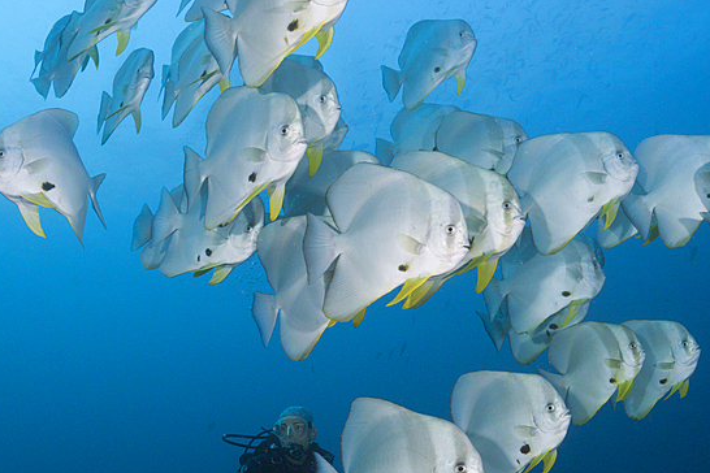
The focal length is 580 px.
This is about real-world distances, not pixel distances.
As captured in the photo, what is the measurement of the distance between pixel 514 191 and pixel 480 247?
0.25 metres

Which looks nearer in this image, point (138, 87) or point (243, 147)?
point (243, 147)

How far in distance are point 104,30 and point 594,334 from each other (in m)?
2.69

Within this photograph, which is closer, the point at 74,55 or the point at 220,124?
the point at 220,124

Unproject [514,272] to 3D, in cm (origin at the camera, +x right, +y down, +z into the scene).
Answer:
(86, 20, 311)

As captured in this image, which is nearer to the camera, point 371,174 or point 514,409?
point 371,174

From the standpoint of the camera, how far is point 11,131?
2.40m

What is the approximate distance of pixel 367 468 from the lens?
6.86 ft

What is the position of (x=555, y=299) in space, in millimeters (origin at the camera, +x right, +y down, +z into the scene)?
(1004, 316, 2853)

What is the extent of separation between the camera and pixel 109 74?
992 inches

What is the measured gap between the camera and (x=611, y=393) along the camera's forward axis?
2630 millimetres

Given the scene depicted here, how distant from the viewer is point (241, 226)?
2.87 metres

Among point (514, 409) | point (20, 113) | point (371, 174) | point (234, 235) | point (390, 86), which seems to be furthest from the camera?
point (20, 113)

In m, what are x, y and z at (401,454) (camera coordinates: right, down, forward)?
(0.16, 0.76, 1.98)

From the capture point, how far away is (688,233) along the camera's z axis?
290 centimetres

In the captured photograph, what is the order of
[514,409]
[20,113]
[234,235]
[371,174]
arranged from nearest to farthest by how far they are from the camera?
[371,174] < [514,409] < [234,235] < [20,113]

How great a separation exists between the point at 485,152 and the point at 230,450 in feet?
171

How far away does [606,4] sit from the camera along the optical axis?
78.2 feet

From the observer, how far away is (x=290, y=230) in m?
2.46

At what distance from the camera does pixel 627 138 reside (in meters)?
32.3

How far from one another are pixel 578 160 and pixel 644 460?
45.3m

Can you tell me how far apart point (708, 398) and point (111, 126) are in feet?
203

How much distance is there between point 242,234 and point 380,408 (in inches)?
45.8
